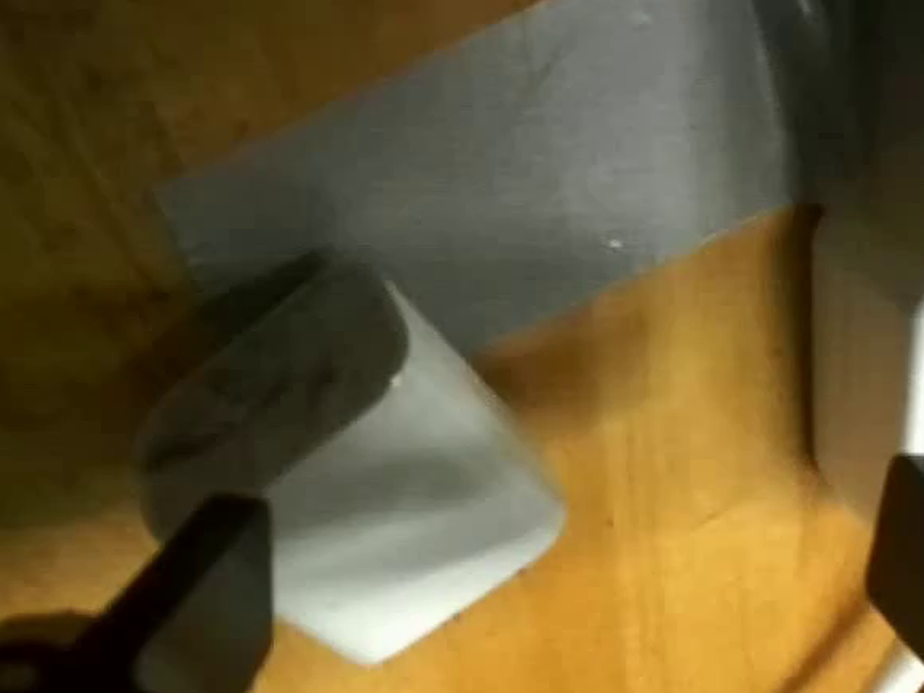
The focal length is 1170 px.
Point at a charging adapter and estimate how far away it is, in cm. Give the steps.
Location: (413, 504)
Opposite edges: (220, 350), (459, 612)
Apparent span = sqrt((459 - 220)^2 + (612 - 350)^2) = 355 px
Real span ≈ 4.9 cm
Depth = focal length * real span / apparent span = 1170 * 4.9 / 355 = 16.1 cm
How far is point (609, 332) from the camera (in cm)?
18.5
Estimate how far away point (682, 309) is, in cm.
18.8
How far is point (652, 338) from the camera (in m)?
0.19
